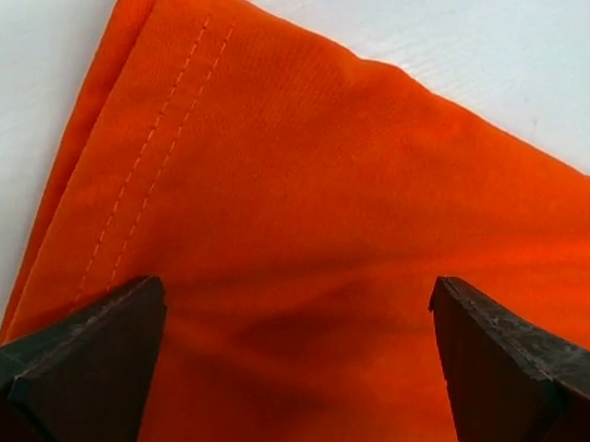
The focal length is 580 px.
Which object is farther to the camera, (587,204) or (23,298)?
(587,204)

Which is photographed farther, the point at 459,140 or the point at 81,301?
the point at 459,140

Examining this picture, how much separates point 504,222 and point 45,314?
133 mm

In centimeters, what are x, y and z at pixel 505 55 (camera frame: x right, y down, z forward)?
(6.9, -5.4, 18.7)

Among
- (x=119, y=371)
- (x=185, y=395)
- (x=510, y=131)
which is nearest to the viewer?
(x=119, y=371)

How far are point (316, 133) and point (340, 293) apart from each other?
47 millimetres

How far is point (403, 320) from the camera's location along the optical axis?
0.174 meters

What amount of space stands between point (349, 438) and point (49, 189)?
10.6 centimetres

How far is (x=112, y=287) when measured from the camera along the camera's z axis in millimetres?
148

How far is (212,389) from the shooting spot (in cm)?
15.9

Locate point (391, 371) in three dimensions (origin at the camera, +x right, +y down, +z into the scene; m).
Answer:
(0.029, 0.045, 0.173)

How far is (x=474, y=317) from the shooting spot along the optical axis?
0.124 m

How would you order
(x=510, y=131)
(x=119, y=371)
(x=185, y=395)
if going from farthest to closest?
(x=510, y=131)
(x=185, y=395)
(x=119, y=371)

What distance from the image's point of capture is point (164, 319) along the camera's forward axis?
154 mm

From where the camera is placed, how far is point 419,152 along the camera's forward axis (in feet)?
0.558

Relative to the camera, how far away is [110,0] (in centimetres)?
14.9

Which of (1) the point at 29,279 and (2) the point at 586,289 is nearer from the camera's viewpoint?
(1) the point at 29,279

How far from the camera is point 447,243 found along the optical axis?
176 mm

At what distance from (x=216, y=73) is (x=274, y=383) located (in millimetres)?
86

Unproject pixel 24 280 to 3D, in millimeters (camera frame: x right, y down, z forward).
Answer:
(-65, 14, 142)

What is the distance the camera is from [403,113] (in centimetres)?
16.9

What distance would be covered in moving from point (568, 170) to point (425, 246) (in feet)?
0.192

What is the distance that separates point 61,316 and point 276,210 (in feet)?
0.196
